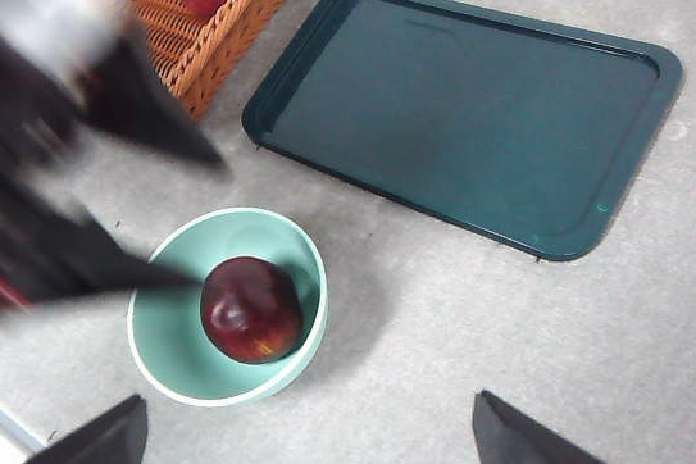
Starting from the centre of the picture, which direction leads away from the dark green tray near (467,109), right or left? left
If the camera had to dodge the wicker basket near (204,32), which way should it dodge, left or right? right
